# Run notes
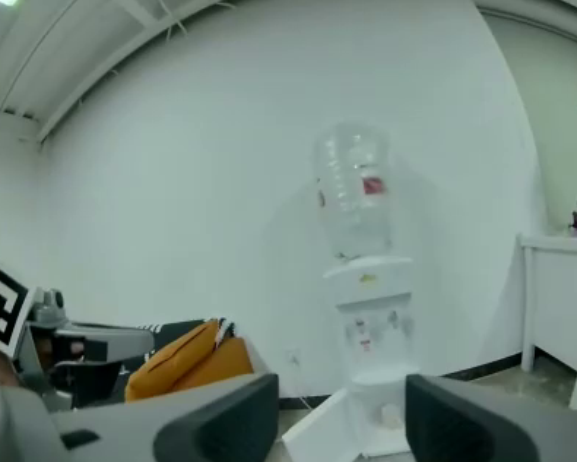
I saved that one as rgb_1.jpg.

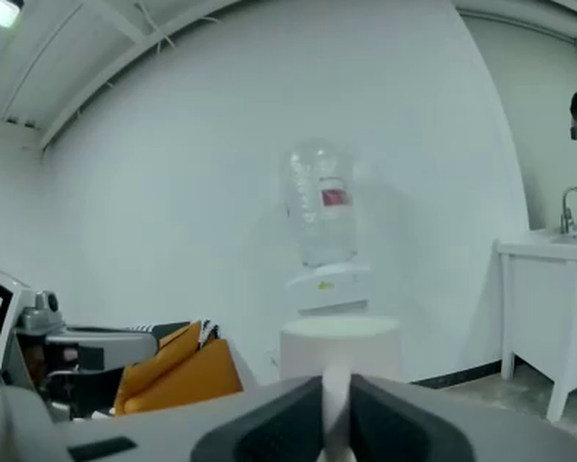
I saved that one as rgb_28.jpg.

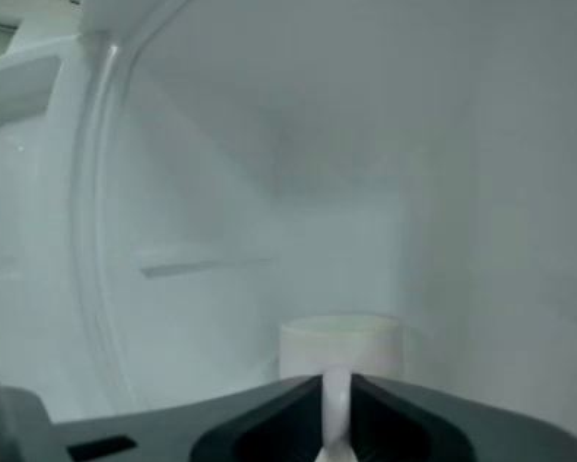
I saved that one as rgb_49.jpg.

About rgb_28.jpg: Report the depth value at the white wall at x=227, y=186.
127.8 cm
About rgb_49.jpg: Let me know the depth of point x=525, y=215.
14.9 cm
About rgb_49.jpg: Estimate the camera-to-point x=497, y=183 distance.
16.8 cm
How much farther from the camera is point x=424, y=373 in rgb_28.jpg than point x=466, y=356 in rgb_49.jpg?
72.5 cm
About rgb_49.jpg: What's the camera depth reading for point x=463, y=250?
18.0 cm
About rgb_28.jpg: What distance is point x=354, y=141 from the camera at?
108.3 cm
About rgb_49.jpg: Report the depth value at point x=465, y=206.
18.4 cm
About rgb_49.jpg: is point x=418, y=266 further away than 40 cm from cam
No
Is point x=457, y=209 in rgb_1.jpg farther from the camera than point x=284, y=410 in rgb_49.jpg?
Yes
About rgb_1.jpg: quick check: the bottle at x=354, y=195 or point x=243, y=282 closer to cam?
The bottle at x=354, y=195
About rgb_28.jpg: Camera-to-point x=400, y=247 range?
98.0 cm
